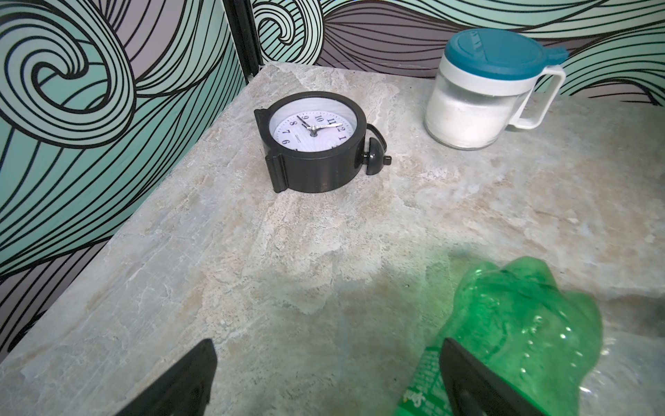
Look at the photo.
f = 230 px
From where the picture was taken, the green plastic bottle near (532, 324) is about 10.8 centimeters away.
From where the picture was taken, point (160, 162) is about 29.9 centimeters away.
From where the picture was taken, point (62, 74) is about 19.8 centimeters away.
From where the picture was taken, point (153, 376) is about 14.8 centimeters away.
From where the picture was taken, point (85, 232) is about 23.4 centimeters away.
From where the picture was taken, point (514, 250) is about 19.0 centimeters away.
